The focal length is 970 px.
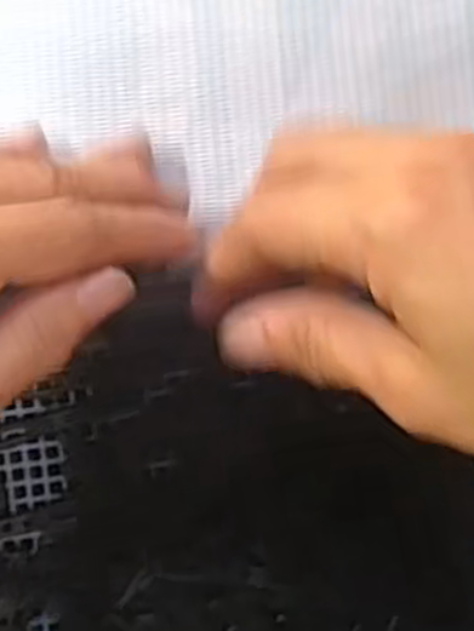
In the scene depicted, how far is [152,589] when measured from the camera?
418 mm

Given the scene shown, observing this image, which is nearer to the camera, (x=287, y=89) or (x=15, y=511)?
(x=287, y=89)

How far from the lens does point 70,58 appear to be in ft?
0.899

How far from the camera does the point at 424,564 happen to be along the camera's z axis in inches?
17.03

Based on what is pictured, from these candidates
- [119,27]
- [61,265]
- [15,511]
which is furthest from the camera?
[15,511]

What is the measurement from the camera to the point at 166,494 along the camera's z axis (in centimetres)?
41.9

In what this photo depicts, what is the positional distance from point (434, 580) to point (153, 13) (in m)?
0.277

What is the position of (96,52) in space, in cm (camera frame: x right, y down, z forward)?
(-4.1, -7.6, 27.5)

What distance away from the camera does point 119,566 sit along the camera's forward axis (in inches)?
16.55

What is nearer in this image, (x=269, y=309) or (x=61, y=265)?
(x=61, y=265)

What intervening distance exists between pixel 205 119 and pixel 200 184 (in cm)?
2.0

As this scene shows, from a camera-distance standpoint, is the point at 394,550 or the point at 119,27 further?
the point at 394,550

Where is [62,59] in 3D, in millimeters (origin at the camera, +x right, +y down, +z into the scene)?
(-50, -74, 274)

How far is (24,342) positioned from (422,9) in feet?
0.520

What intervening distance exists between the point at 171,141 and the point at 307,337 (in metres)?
0.078

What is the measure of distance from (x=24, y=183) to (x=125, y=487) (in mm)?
223

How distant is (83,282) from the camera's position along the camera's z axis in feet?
0.745

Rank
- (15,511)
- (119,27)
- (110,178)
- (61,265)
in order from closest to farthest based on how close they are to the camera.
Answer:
(61,265), (110,178), (119,27), (15,511)

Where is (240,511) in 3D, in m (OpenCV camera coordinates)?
(0.001, 0.083, 0.420)

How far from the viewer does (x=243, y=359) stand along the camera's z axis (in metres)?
0.245

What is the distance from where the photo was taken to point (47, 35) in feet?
0.896

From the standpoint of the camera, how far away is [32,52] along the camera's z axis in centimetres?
27.2

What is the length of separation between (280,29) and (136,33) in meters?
0.042
